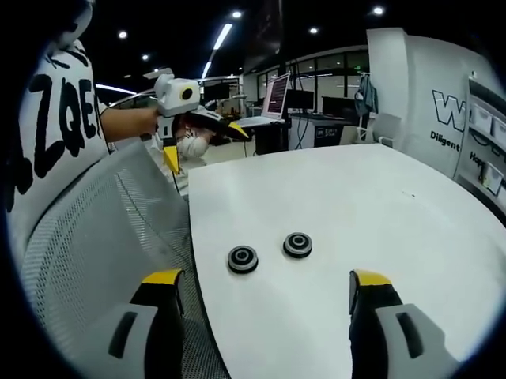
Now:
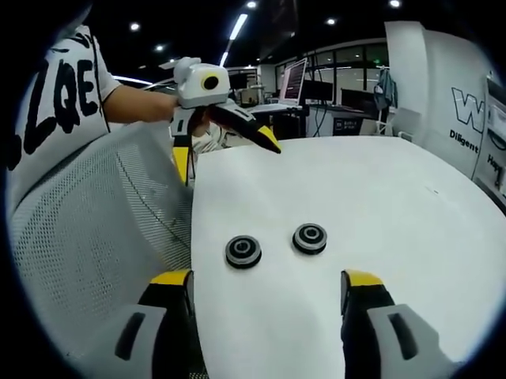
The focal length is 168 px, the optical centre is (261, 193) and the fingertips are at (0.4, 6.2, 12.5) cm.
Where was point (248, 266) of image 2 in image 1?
[247, 271]
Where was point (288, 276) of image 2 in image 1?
[282, 278]
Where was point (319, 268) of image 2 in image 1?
[307, 270]
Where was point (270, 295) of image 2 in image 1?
[269, 294]
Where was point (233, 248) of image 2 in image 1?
[234, 256]
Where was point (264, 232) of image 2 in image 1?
[257, 241]
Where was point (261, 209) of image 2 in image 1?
[252, 221]
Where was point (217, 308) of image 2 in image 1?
[226, 308]
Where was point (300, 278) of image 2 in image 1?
[292, 278]
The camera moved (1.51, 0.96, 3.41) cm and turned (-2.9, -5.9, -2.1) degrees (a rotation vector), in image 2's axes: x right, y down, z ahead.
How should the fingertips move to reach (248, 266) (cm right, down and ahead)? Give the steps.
In image 1: (247, 271)
Lens distortion: small
Without the rotation = (247, 271) rotated by (2.9, 5.9, 2.1) degrees = (262, 260)
Disparity in x = 262 - 248 = 14 px
Pixels from centre = 262 - 261 = 1 px
Depth = (focal length * move right - pixels from centre * move ahead) / disparity = (168 * 1.51 - 1 * 3.41) / 14 = (253.68 - 3.41) / 14 = 250.27 / 14 = 17.9 cm
Right of the camera ≈ -1.4 cm
Down from the camera ≈ 8.4 cm
Offset = (right, down, depth) - fingertips = (-1.4, 8.4, 17.9) - (0.4, 6.2, 12.5) = (-1.8, 2.2, 5.4) cm
Between the fingers? no
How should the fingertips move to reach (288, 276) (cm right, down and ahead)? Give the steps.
In image 1: (282, 278)
Lens distortion: small
Without the rotation = (282, 278) rotated by (2.9, 5.9, 2.1) degrees = (296, 270)
Disparity in x = 296 - 288 = 8 px, too small to triangulate
Estimated depth ≈ 17.4 cm
Right of the camera ≈ 3.1 cm
Down from the camera ≈ 9.6 cm
Offset = (right, down, depth) - fingertips = (3.1, 9.6, 17.4) - (0.4, 6.2, 12.5) = (2.7, 3.4, 4.9) cm
Between the fingers? no
